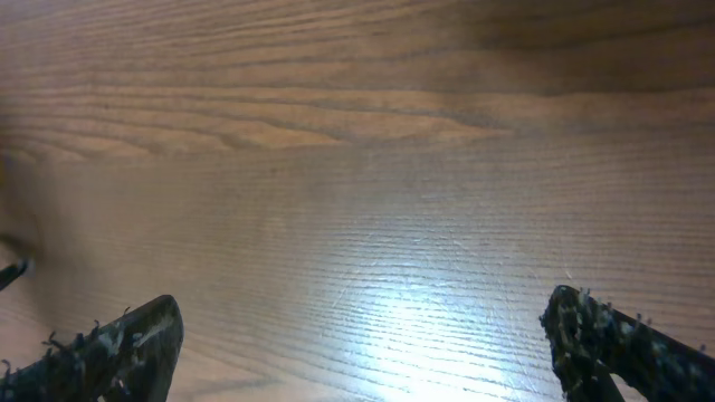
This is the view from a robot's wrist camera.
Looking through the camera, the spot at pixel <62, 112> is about 0.350 metres away.
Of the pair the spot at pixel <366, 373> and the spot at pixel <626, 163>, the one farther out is the spot at pixel <366, 373>.
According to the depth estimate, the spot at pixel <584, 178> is 0.197 metres from the camera.
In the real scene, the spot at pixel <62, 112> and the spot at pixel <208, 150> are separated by 0.185 metres, point to point.
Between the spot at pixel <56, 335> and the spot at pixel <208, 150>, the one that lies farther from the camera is the spot at pixel <56, 335>.
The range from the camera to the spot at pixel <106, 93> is 0.326 metres.
